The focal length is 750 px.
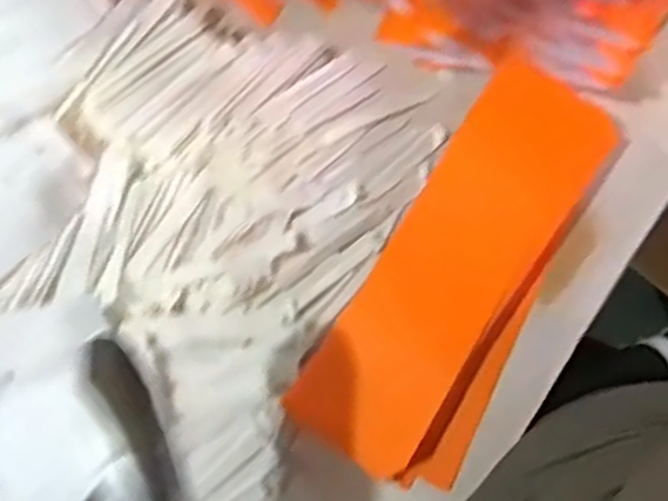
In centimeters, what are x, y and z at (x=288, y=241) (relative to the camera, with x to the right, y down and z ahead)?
(-2.9, -0.6, 49.5)

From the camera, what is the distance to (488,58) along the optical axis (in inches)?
20.51

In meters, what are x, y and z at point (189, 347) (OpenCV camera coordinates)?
(-0.092, 0.062, 0.494)

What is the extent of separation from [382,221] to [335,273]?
0.049 metres

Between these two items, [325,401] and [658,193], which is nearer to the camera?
[325,401]

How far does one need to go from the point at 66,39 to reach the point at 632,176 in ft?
1.313

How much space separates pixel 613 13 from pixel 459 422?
270 millimetres

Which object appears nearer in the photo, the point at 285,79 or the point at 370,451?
the point at 370,451

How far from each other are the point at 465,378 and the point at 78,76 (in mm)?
328

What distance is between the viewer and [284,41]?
21.04 inches

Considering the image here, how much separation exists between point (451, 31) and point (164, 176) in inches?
8.79

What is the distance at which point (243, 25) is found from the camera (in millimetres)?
560

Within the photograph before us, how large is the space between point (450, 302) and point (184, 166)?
0.197 metres

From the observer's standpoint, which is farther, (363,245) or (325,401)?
(363,245)

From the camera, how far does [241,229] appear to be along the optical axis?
500 millimetres

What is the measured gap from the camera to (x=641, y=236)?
0.512 meters

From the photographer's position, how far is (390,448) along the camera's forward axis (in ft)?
1.504

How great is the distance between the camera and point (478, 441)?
1.570 ft

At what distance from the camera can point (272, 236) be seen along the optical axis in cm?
49.8

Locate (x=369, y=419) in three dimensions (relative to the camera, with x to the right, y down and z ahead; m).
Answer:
(0.022, 0.103, 0.459)

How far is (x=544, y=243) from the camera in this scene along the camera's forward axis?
493 mm
